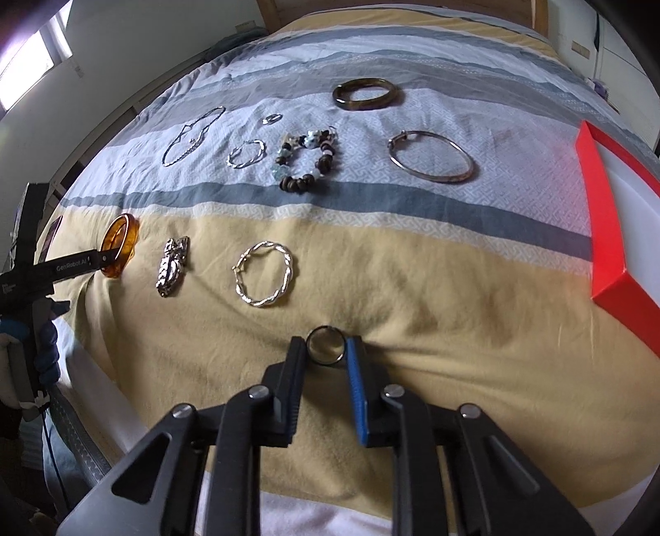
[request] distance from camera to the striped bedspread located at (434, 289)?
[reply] Roughly 0.117 m.
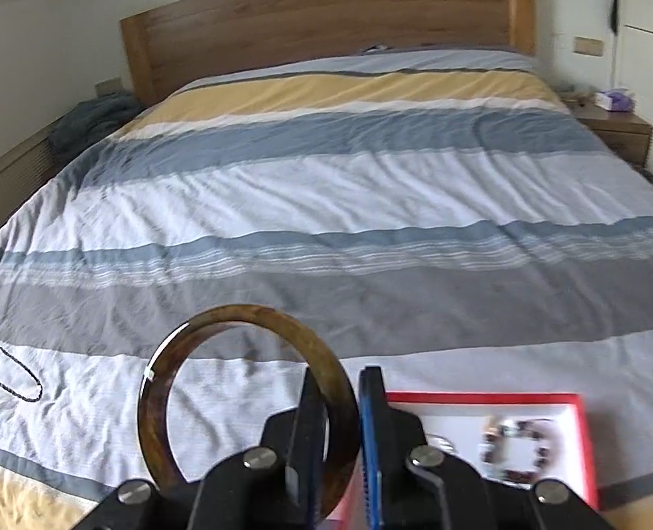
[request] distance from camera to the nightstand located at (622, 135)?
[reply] Roughly 1.337 m.
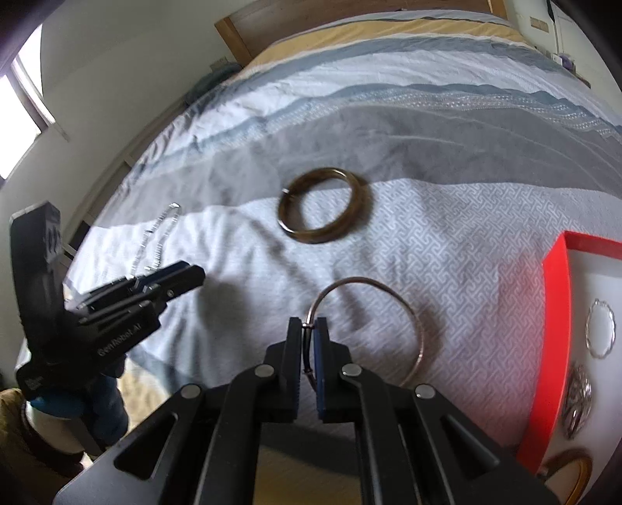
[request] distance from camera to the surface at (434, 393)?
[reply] Roughly 0.063 m.
